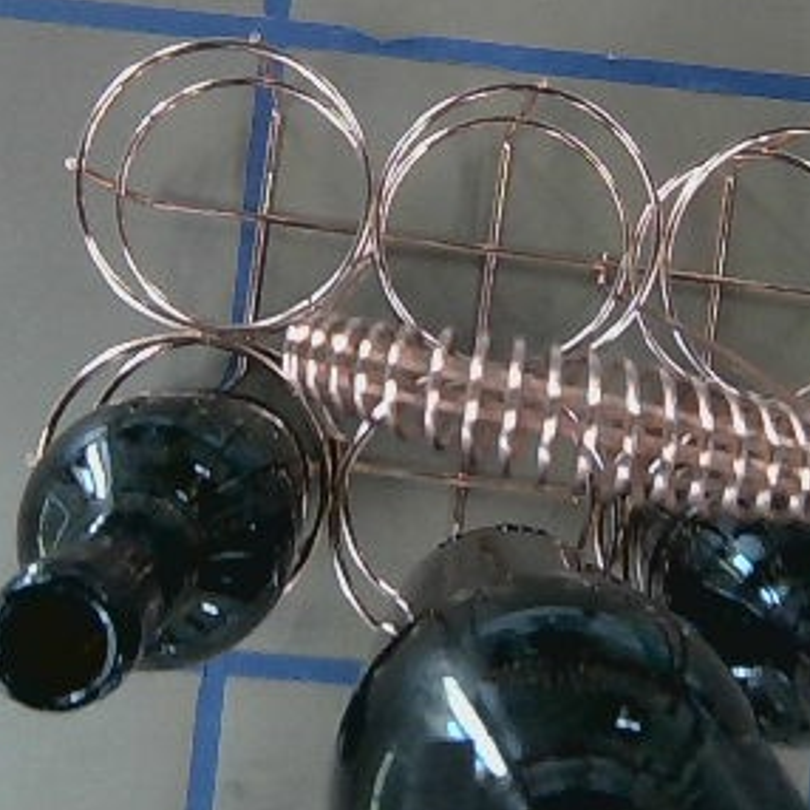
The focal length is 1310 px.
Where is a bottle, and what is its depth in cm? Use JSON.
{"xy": [168, 519], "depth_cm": 28.9}
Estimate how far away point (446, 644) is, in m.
0.205
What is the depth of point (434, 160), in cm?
49.9
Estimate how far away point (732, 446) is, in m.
0.187
